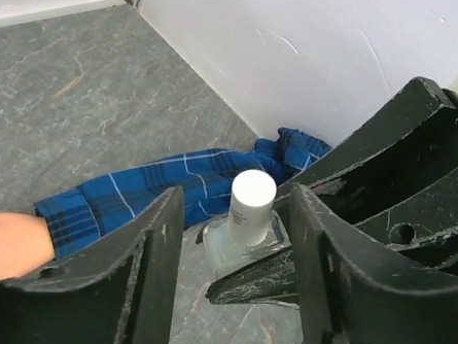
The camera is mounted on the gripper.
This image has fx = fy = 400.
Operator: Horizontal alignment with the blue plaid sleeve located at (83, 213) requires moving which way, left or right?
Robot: left
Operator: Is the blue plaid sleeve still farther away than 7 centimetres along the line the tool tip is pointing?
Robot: yep
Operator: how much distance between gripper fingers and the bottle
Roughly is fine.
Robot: 2 centimetres
